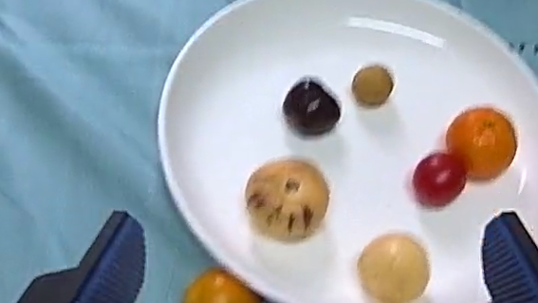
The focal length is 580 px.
In a horizontally mirrored copy of this shot, the orange near (x=483, y=141) sits on which side of the small tan fruit near (x=372, y=86), left or right?
left

If a robot asked for the item further left, in the camera's view, chose wrongly, which did it take, the speckled beige fruit near (x=287, y=199) or the orange near (x=483, y=141)?
the orange

Suppose a half-photo thumbnail must include the red fruit near (x=439, y=177). Which half, left or right, should it show?
right

Taking the top-left corner as the origin, which would have the maximum y pixel coordinate, the red fruit near (x=439, y=177) or the small tan fruit near (x=372, y=86)?
the red fruit

Going from the bottom of the image toward the top, which do you get to later: the speckled beige fruit near (x=287, y=199) or the dark plum?
the dark plum

